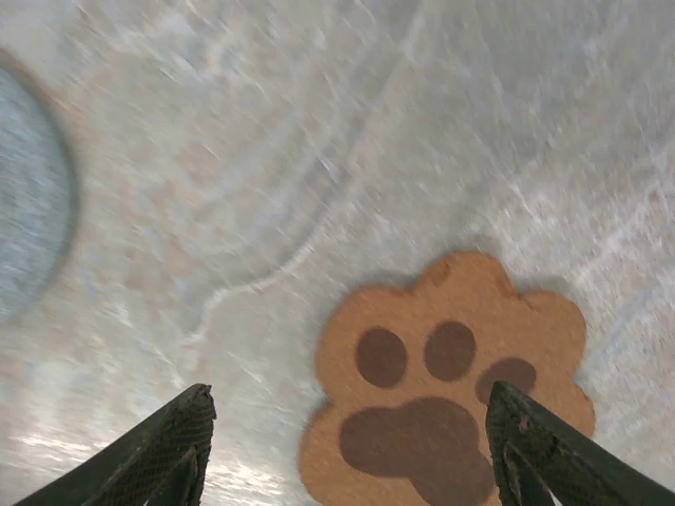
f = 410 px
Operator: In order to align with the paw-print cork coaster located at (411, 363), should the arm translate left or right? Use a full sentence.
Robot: Measured against the claw, the paw-print cork coaster located at (411, 363) lies right.
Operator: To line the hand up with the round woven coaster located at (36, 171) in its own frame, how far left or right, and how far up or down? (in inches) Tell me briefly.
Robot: It's 4.5 in to the left and 1.4 in up.
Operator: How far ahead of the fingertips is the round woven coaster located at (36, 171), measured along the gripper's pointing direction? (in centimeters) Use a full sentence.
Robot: The axial distance from the jaws to the round woven coaster located at (36, 171) is 7.5 cm.
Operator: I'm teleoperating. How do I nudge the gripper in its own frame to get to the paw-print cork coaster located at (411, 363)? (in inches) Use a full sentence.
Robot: You'd move 1.0 in to the right, 1.4 in down and 2.1 in forward.
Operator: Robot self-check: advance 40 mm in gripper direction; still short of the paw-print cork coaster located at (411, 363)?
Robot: Yes
